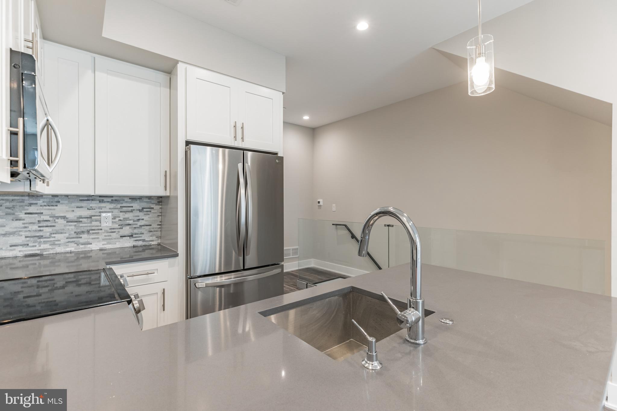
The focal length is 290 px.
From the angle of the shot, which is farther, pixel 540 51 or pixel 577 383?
pixel 540 51

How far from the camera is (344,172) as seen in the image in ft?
16.4

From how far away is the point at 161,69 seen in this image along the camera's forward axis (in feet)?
7.55

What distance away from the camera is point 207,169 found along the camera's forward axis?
7.11 feet

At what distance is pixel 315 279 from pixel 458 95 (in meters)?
2.74

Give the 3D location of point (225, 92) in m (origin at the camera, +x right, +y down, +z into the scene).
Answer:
(-0.68, -0.92, 2.38)

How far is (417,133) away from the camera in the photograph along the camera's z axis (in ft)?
12.8

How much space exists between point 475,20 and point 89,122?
117 inches

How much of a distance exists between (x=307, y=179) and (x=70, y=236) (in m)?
3.77

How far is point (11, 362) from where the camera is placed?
0.67 m

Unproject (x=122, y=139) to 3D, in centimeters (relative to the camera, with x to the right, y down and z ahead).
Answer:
(-139, -49, 218)

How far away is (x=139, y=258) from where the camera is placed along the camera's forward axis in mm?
1964

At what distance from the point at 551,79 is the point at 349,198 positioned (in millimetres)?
3127

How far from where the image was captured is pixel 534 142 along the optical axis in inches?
114

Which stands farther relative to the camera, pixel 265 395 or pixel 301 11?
pixel 301 11

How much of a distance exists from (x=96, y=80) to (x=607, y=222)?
4193 millimetres

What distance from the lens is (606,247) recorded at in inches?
99.0

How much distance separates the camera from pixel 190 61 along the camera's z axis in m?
2.20

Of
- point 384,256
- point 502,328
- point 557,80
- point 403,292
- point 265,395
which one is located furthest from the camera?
point 384,256

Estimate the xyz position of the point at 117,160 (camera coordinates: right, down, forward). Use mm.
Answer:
(-1417, -336, 2168)

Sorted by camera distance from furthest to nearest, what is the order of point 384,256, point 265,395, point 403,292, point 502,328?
point 384,256
point 403,292
point 502,328
point 265,395

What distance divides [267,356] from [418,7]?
96.5 inches

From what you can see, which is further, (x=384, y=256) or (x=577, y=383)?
(x=384, y=256)
